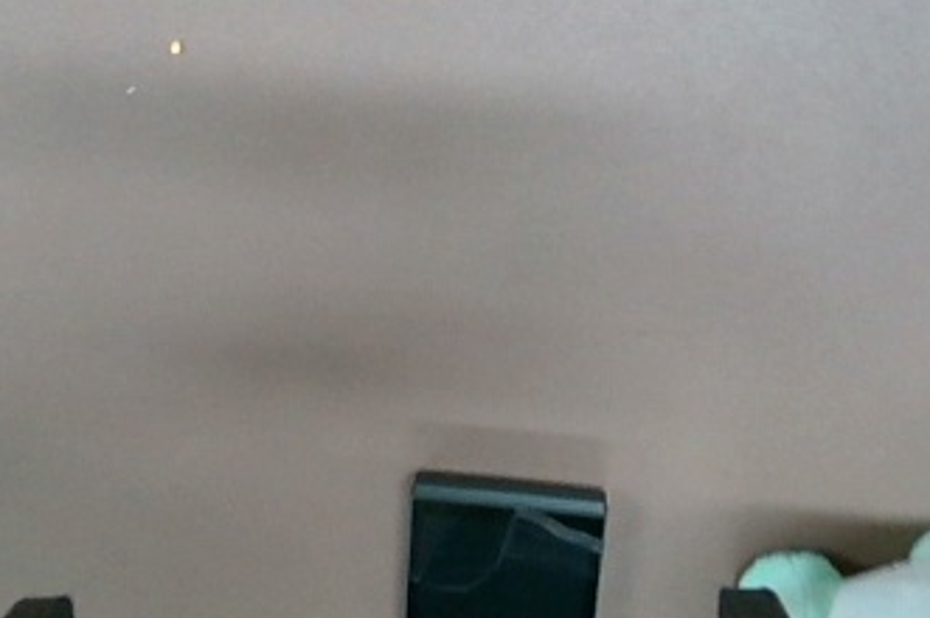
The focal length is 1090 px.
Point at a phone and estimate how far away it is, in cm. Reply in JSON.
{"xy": [504, 588], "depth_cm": 39.8}
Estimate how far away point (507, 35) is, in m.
0.371
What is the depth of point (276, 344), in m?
0.398
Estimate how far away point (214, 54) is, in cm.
38.1
